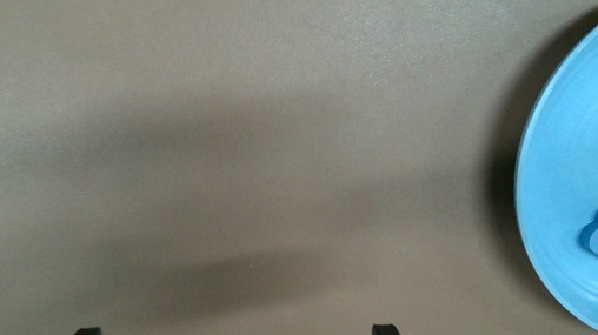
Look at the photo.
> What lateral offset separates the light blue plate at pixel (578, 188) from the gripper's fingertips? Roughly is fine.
right 18 centimetres
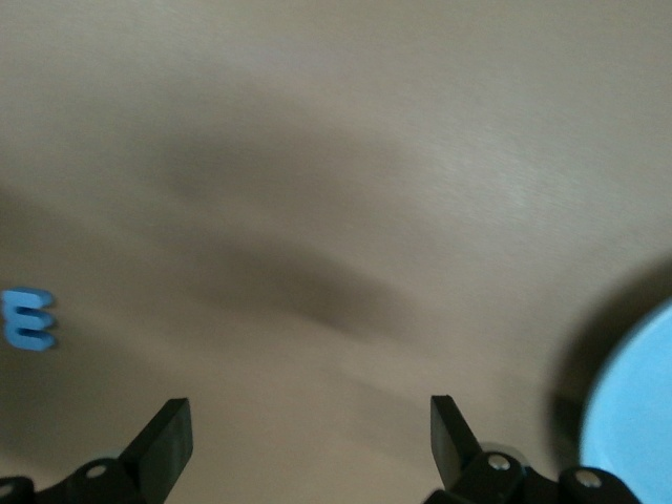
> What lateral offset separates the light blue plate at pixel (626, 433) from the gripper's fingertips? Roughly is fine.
right 17 centimetres
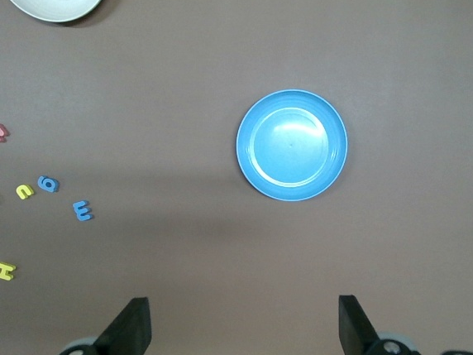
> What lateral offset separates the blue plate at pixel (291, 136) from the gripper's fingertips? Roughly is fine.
right 6 centimetres
